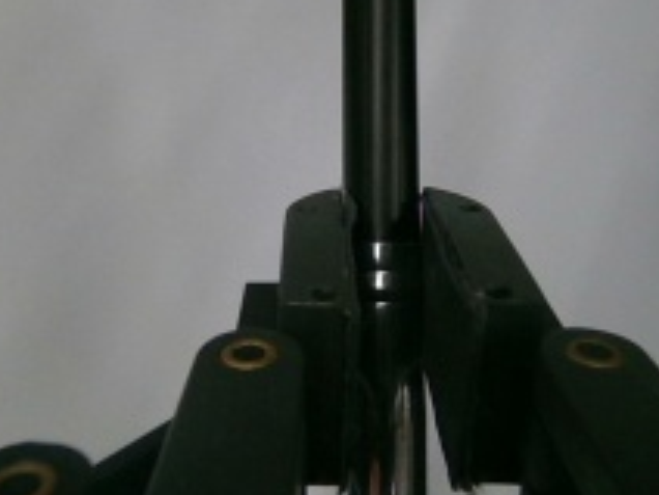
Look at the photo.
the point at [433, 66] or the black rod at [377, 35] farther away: point at [433, 66]
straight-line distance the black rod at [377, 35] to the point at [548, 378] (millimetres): 47
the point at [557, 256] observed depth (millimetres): 203
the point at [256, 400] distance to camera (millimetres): 65
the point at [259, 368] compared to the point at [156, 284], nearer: point at [259, 368]
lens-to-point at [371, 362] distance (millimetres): 91
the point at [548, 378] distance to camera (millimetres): 70
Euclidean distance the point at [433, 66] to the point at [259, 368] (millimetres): 174
